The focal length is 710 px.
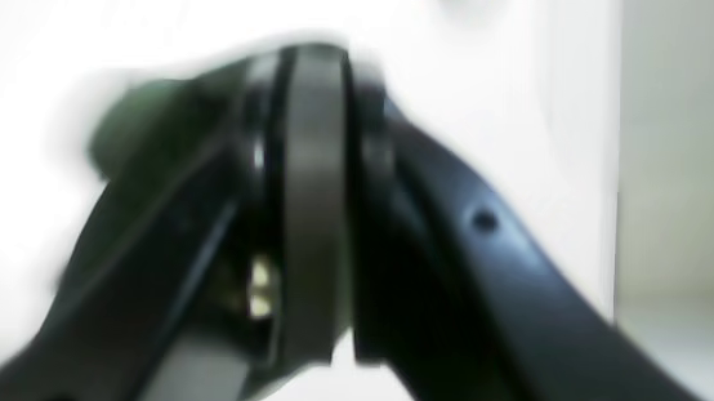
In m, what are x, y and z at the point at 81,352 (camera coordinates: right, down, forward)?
(-0.025, 0.014, 0.064)

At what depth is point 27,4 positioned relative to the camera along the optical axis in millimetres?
344

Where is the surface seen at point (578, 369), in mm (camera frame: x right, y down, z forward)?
(19, 15, 64)

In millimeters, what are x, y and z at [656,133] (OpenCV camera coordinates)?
(191, -44, 459)

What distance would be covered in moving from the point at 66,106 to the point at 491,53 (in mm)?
265

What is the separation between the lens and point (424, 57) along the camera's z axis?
44.0 cm

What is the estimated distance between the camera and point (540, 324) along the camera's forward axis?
0.069 meters

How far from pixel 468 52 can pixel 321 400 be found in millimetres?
233

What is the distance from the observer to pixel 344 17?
16.53 inches

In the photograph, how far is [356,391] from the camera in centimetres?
38.6

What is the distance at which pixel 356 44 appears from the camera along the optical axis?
42.1cm

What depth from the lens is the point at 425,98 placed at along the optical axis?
1.428 feet

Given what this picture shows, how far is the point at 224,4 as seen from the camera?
0.389m

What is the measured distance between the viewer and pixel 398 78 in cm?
42.9
